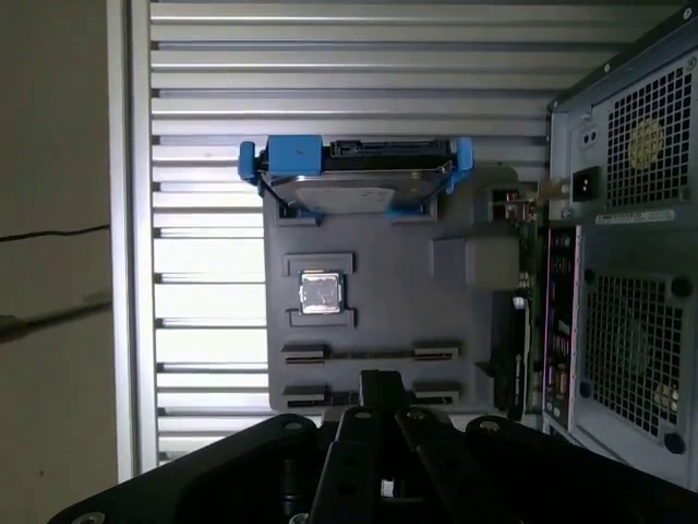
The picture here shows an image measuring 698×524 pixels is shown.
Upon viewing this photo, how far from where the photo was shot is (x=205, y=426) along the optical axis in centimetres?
37.9

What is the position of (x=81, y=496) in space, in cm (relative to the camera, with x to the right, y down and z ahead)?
(-75.3, 64.1, 119.4)

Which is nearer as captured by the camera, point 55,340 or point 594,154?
point 594,154

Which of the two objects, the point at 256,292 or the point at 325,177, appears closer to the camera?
the point at 325,177

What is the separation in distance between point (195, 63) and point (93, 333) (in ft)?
3.430

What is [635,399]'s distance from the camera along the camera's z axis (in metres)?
0.258

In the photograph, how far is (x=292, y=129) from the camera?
0.367 m

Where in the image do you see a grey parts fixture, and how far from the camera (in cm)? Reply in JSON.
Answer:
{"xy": [414, 283], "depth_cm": 36.5}

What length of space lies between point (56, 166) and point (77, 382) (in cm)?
59.1

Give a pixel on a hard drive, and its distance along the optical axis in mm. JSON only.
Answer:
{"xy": [349, 186], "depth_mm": 237}

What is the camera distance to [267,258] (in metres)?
0.364

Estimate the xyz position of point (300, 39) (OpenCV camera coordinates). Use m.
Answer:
(-0.042, -0.193, 0.363)

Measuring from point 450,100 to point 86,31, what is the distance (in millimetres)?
1209

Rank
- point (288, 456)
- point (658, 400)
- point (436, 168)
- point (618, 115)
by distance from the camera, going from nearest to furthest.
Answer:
1. point (288, 456)
2. point (436, 168)
3. point (658, 400)
4. point (618, 115)

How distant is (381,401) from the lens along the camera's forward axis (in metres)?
0.135

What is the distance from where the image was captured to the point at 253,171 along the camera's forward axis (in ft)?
0.695

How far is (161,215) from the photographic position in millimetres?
370

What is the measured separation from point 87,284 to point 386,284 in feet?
3.570

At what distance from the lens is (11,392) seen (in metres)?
1.177
